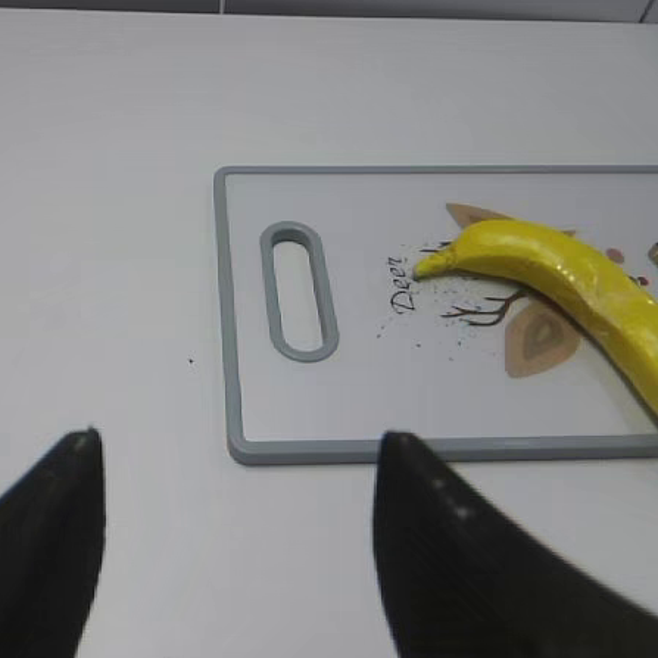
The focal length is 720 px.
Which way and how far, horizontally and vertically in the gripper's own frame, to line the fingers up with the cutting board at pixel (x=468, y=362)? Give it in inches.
It's 5.3in right and 4.3in down.

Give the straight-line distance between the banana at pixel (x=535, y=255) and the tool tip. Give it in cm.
Estimated at 36.1cm.

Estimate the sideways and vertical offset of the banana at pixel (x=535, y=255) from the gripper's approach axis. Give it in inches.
Go 7.0in right and 2.2in down.

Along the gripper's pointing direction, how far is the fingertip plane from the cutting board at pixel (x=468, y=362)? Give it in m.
I'd say 0.271m.

